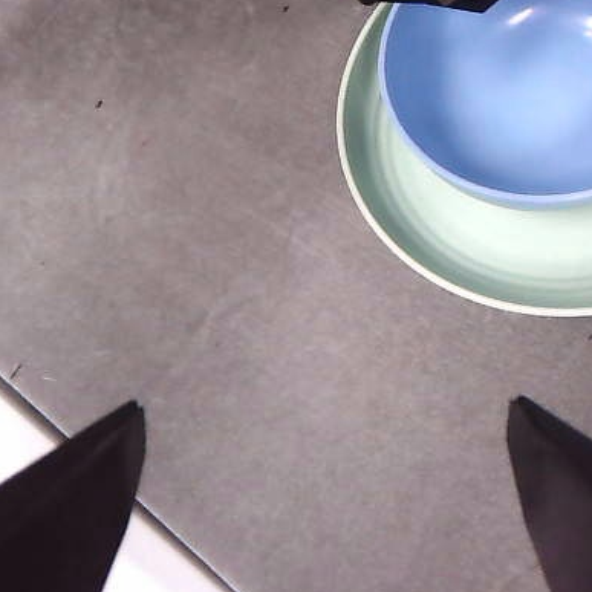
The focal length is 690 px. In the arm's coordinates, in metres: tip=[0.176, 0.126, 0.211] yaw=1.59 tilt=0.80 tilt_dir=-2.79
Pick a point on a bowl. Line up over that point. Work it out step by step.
Bowl: at (559, 45)
Going straight down, the gripper lands at: (464, 485)
Error right in the picture: about 0.060 m
Error up in the picture: about 0.205 m
Picture right, in the arm's axes = (cos(yaw), sin(yaw)) = (cos(1.59), sin(1.59)) = (-0.019, 1.000)
Picture up, in the arm's axes = (-sin(yaw), cos(yaw)) = (-1.000, -0.019)
Move = error right * picture right + error up * picture up = 0.060 * (-0.019, 1.000) + 0.205 * (-1.000, -0.019) = (-0.206, 0.056) m
New position = tip + move = (0.176, 0.126) + (-0.206, 0.056) = (-0.030, 0.182) m
Distance to move = sqrt((-0.206)^2 + 0.056^2) = 0.213 m
Already lined up (within 0.02 m)? 0.213 >= 0.02, so no
